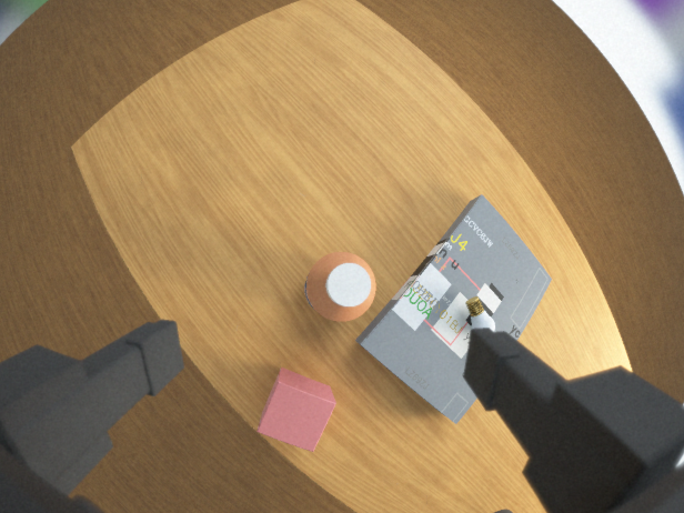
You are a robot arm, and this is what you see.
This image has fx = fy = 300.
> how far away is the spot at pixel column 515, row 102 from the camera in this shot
~1.590 meters
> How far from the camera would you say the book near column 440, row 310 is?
~0.307 meters
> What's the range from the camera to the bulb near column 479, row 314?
~0.291 meters
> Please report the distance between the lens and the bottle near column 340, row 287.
~0.201 meters
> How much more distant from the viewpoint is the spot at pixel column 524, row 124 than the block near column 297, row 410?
~1.324 meters
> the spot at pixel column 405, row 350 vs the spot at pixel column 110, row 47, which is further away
The spot at pixel column 110, row 47
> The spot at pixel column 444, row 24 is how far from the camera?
~1.611 meters
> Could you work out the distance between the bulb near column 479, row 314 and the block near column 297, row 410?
~0.209 meters
